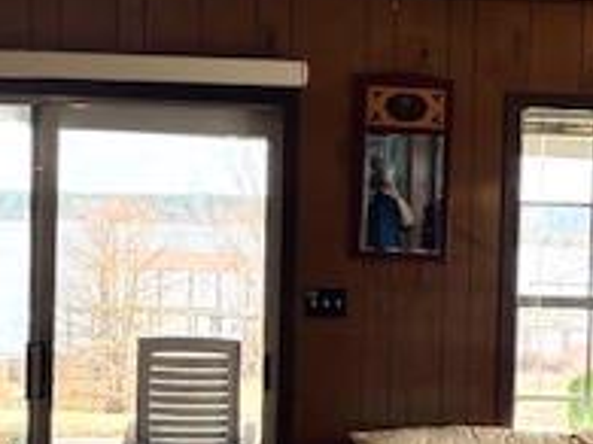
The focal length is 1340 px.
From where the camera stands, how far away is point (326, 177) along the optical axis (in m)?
5.09

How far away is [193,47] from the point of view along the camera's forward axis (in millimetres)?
5109

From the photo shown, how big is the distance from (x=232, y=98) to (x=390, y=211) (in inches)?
28.3

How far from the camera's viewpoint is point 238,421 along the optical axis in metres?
5.08

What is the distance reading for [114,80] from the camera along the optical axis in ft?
16.5

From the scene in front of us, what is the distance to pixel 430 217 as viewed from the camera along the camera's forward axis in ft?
16.6

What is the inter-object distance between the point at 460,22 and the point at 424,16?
0.46 ft

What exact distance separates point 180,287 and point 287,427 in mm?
662

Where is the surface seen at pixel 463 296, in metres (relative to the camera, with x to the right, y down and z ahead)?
(0.63, 0.28, 5.05)

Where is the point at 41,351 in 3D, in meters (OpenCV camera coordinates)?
(-0.93, 0.48, 5.12)

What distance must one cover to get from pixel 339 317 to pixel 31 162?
1.26m

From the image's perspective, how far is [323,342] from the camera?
16.6ft

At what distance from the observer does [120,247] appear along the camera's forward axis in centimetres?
514

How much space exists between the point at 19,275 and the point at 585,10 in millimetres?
2345

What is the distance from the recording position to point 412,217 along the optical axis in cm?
505

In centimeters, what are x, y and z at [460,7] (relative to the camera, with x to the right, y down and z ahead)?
(62, -81, 507)

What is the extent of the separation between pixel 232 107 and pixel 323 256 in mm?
650

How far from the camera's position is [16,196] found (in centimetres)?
518
